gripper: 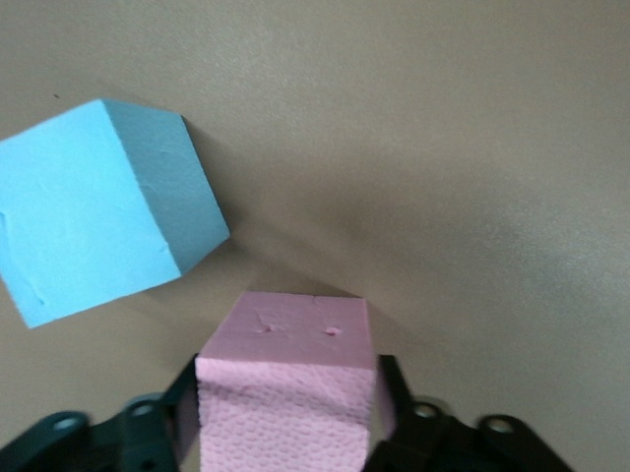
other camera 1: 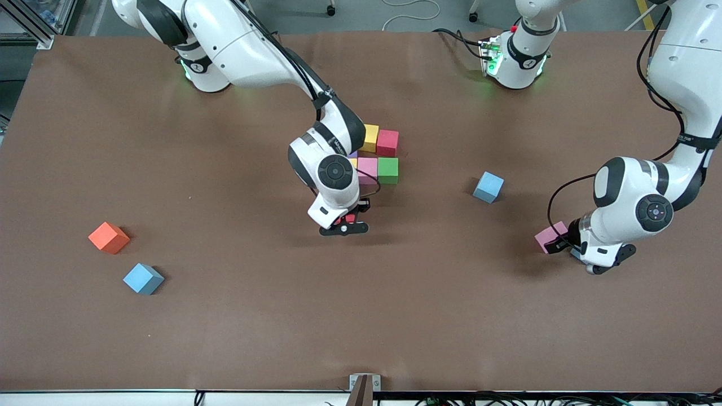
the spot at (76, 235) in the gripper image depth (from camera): 5 in.
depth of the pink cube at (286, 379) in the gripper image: 5 in.
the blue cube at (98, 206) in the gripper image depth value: 5 in.
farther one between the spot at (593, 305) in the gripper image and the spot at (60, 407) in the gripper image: The spot at (60, 407) in the gripper image.
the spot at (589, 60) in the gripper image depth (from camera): 6 in.
